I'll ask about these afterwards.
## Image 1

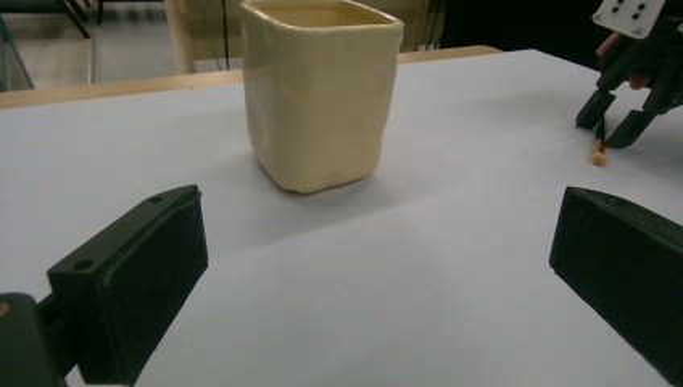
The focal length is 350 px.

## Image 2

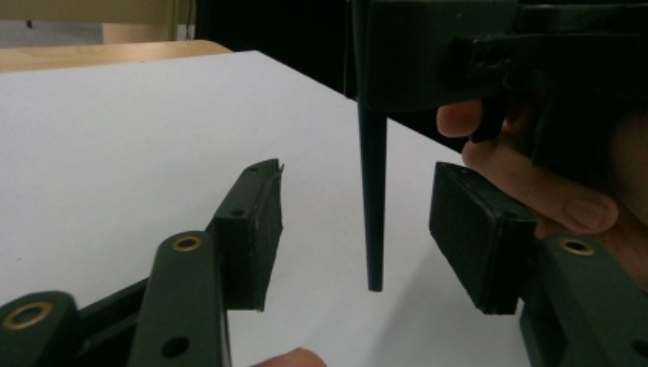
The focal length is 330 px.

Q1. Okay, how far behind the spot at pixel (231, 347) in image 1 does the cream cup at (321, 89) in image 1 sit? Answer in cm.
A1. That's about 3.7 cm.

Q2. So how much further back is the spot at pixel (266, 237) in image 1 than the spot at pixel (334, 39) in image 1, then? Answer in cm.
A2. Around 3.2 cm, I think.

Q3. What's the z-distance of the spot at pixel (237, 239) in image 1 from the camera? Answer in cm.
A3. Around 21.2 cm.

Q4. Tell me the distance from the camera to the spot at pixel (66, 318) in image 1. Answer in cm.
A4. Maybe 5.7 cm.

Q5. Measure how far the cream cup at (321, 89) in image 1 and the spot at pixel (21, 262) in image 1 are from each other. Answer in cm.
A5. About 18.5 cm, straight-line.

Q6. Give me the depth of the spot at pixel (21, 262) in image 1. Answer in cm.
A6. 18.5 cm.

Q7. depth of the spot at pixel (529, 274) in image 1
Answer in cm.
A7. Around 20.9 cm.

